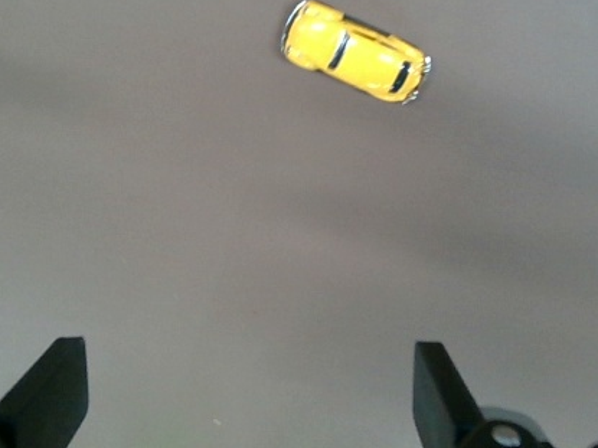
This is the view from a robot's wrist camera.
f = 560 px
Query: how long is the thing, the yellow beetle car
Result: 111mm.
Query: Judging by the image, how wide do you think the yellow beetle car is?
Result: 46mm.
